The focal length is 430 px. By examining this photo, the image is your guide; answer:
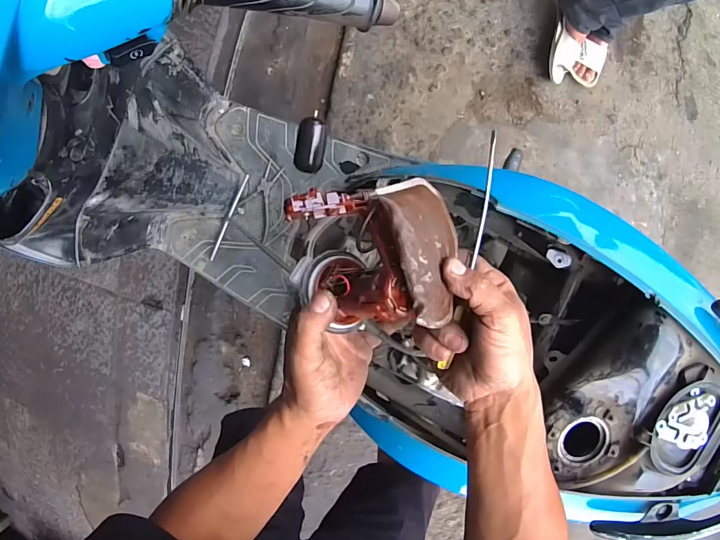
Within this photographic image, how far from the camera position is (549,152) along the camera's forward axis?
41.13 inches

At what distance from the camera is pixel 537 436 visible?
0.299 meters

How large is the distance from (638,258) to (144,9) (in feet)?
1.798

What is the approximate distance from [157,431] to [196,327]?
0.411 m

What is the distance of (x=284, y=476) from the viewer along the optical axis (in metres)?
0.345

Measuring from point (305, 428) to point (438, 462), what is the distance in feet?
0.848

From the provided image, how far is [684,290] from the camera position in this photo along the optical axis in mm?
425

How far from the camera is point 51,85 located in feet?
0.990

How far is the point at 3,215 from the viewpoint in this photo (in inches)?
18.01

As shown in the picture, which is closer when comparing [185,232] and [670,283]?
[670,283]

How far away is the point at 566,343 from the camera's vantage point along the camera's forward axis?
1.722ft

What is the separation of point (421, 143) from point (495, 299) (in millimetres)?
863

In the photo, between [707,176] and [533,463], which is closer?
[533,463]

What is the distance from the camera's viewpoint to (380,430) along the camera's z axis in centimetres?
54.0

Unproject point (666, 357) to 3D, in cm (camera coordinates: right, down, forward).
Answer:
(37.7, 12.0, 41.5)

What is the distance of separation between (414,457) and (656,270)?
1.275 feet

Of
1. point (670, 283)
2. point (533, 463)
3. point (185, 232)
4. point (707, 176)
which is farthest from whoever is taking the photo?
point (707, 176)

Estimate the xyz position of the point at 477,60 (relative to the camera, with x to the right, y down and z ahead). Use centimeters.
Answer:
(32.7, -55.5, 101.1)

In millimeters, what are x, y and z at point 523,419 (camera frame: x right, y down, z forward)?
(127, 118, 298)

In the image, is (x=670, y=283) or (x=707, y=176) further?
(x=707, y=176)

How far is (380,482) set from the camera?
70.0 centimetres

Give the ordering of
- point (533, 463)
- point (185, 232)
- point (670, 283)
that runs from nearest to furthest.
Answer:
point (533, 463) < point (670, 283) < point (185, 232)

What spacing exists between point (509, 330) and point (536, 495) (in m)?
0.147
